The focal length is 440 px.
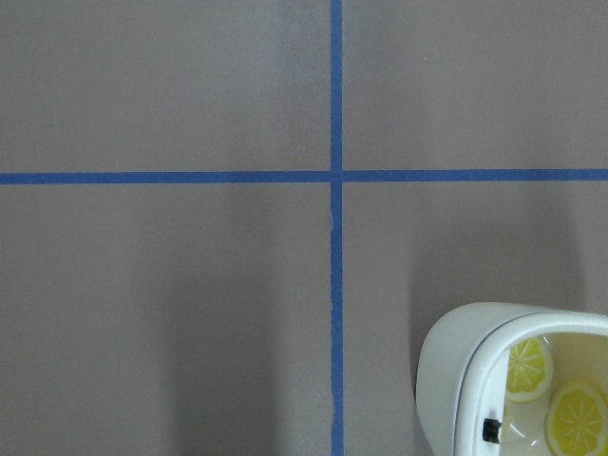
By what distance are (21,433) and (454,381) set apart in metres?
0.357

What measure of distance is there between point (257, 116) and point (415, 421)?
289mm

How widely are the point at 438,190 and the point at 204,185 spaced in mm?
201

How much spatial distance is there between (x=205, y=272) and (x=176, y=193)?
73 mm

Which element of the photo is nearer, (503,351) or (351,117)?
(503,351)

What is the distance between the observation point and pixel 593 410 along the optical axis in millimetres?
315

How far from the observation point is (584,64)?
0.380 meters

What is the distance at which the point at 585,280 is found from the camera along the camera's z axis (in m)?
0.364

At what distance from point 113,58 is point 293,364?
0.312 meters

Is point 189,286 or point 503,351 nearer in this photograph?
point 503,351

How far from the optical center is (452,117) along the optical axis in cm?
37.9

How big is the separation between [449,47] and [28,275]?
417 millimetres

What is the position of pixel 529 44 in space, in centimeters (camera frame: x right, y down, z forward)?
(19.6, -15.9, 38.3)

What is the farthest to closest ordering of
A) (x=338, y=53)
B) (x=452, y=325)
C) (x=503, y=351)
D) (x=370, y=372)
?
1. (x=338, y=53)
2. (x=370, y=372)
3. (x=452, y=325)
4. (x=503, y=351)

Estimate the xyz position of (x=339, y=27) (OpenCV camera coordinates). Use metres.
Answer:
(0.031, -0.177, 0.389)

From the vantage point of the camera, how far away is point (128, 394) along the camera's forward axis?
1.209ft

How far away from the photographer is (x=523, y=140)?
376mm

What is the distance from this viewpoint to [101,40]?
1.297 ft

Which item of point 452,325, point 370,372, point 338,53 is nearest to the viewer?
point 452,325

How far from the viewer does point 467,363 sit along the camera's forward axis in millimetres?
238

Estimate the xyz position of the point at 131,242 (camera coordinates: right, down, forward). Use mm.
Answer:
(-150, 14, 379)

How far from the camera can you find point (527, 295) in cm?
36.4
